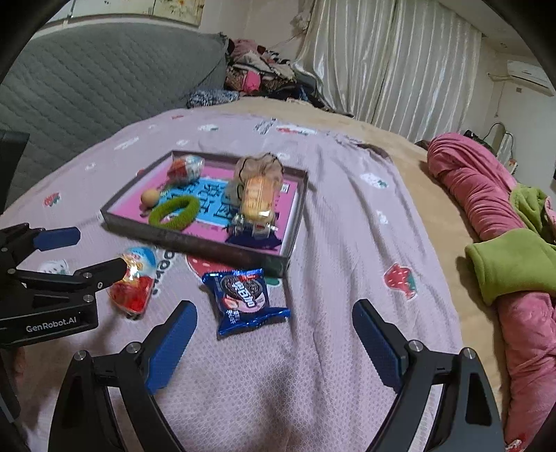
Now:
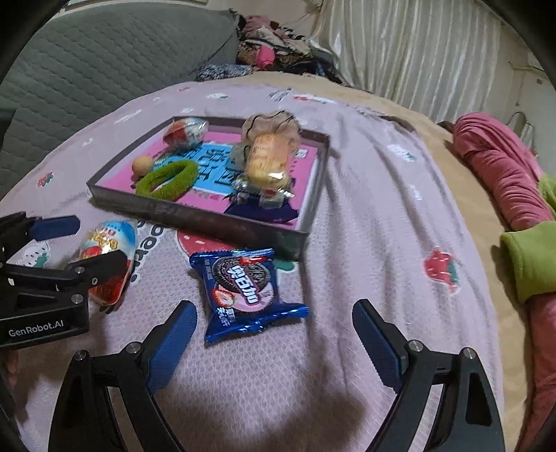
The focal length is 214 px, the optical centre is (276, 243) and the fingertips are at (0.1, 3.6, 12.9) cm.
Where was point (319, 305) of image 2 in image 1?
[298, 309]
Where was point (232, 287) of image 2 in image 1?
[236, 296]
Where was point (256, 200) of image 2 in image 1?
[249, 232]
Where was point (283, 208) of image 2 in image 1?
[270, 238]
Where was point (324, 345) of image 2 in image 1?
[303, 336]
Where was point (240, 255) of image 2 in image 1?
[239, 273]
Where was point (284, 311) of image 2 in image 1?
[273, 312]
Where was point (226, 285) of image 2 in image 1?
[231, 295]
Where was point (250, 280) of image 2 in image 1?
[248, 291]
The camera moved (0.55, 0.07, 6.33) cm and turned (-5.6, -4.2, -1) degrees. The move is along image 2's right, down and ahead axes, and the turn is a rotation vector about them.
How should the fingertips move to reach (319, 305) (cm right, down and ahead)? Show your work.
Match in image 1: (298, 309)
Lens distortion: small
Corrected for the turn = (298, 309) rotated by (5.6, 4.2, 1) degrees = (312, 288)
Disparity in y = 288 - 305 = -17 px
Pixels from centre = 288 - 243 = 45 px
Depth = (focal length * move down - pixels from centre * move ahead) / disparity = (214 * 0.07 - 45 * 6.33) / (-17) = (14.98 - 284.85) / (-17) = -269.87 / (-17) = 15.9 cm
Right of the camera: about 3.3 cm
Down from the camera: about 4.8 cm
Offset = (right, down, depth) - fingertips = (3.3, 4.8, 15.9) - (0.1, 3.6, 12.9) = (3.2, 1.2, 3.0) cm
Is that point where the fingertips would close? no
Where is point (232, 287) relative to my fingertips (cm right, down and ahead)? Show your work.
Match in image 1: (236, 296)
Lens distortion: small
Corrected for the turn = (236, 296) rotated by (5.6, 4.2, 1) degrees = (252, 273)
Disparity in x = 252 - 232 = 20 px
Pixels from centre = 252 - 276 = -24 px
Depth = (focal length * move right - pixels from centre * move ahead) / disparity = (214 * 0.55 - (-24) * 6.33) / 20 = (117.7 - (-151.92)) / 20 = 269.62 / 20 = 13.5 cm
Right of the camera = (x - centre x) * depth / focal length = (232 - 276) * 13.5 / 214 = -2.8 cm
Down from the camera = (y - centre y) * depth / focal length = (287 - 243) * 13.5 / 214 = 2.8 cm
Offset = (right, down, depth) - fingertips = (-2.8, 2.8, 13.5) - (0.1, 3.6, 12.9) = (-2.9, -0.8, 0.6) cm
Is that point where the fingertips would close? maybe
